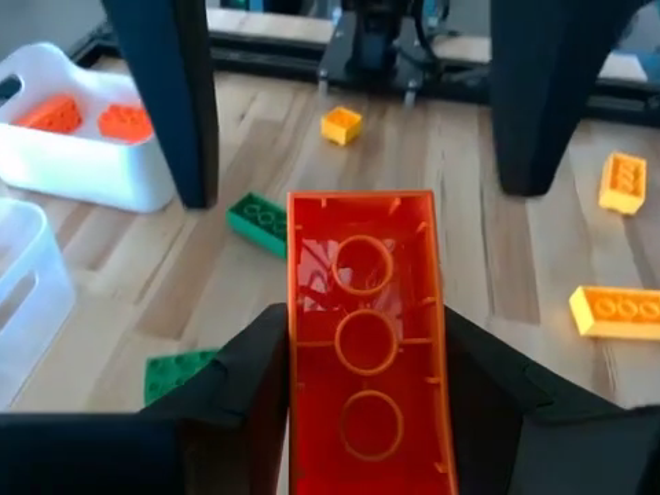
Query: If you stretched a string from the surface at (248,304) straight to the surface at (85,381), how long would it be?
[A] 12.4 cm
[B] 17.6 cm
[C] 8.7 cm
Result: [A]
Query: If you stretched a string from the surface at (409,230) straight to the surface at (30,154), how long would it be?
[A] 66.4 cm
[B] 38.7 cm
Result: [B]
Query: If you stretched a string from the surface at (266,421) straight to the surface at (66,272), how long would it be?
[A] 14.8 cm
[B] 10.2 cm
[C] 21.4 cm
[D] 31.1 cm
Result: [D]
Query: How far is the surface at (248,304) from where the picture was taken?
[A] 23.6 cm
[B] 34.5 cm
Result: [B]
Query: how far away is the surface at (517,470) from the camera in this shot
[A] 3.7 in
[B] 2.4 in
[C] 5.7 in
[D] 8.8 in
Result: [B]
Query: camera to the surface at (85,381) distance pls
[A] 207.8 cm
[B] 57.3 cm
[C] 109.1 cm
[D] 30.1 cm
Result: [D]
